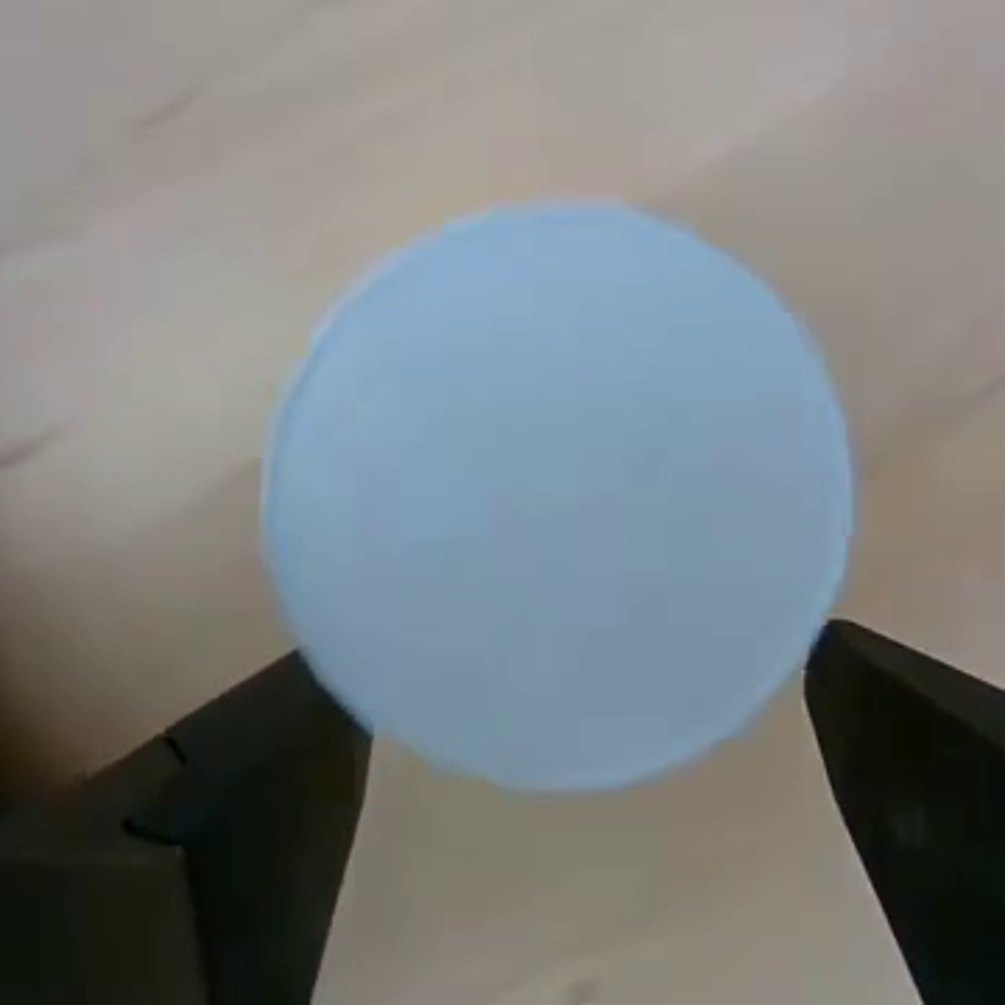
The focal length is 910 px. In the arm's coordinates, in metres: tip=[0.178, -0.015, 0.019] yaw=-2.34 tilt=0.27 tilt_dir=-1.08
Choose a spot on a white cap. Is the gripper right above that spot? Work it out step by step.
White cap: pixel (556, 489)
Spot straight below the gripper: (579, 666)
Offset right in the picture ≈ -0.009 m
Offset up in the picture ≈ 0.023 m
Picture right, in the arm's axes = (cos(yaw), sin(yaw)) = (cos(-2.34), sin(-2.34)) = (-0.696, -0.718)
Picture up, in the arm's axes = (-sin(yaw), cos(yaw)) = (0.718, -0.696)
Move = offset right × picture right + offset up × picture up = -0.009 × (-0.696, -0.718) + 0.023 × (0.718, -0.696) = (0.023, -0.010) m
New position = tip + move = (0.178, -0.015) + (0.023, -0.010) = (0.201, -0.025) m
Length of the move = √(0.023² + (-0.010)²) = 0.025 m
Lined up (within 0.02 m)? 0.025 ≥ 0.02, so no
